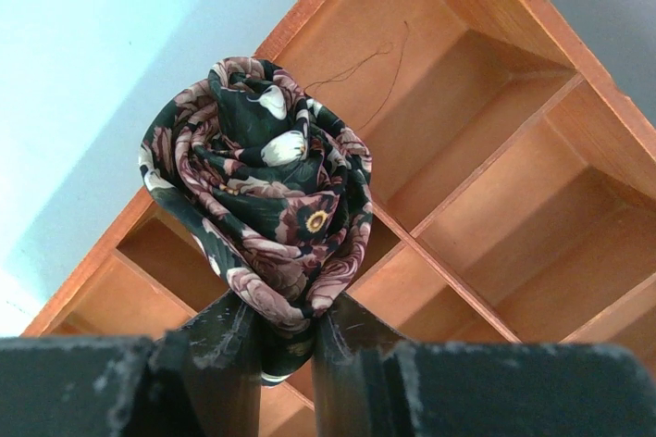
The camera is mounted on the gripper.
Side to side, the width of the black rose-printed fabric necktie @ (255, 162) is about 0.055m.
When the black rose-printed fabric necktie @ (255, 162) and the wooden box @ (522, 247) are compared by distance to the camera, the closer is the black rose-printed fabric necktie.
